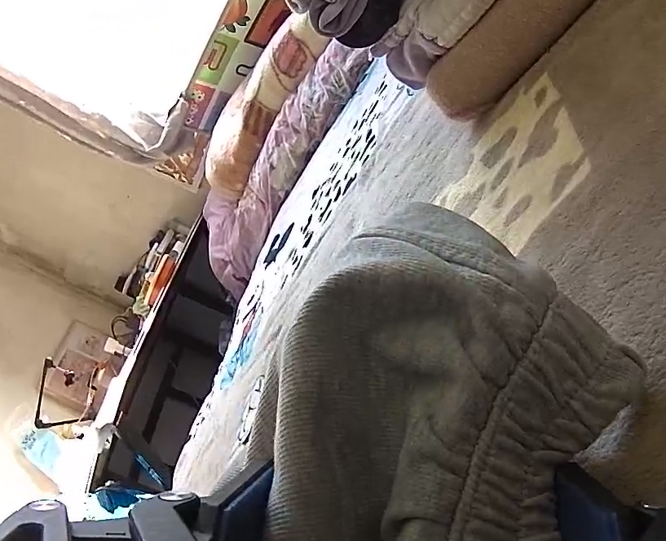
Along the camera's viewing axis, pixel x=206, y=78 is 1.780 m out.
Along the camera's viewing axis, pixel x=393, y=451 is 0.118 m out.
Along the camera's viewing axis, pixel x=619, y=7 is 0.265 m out.
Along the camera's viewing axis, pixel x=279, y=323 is 0.744 m out.
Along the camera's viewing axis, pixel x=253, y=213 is 1.529 m out.
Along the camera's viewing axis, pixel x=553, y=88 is 0.297 m out.
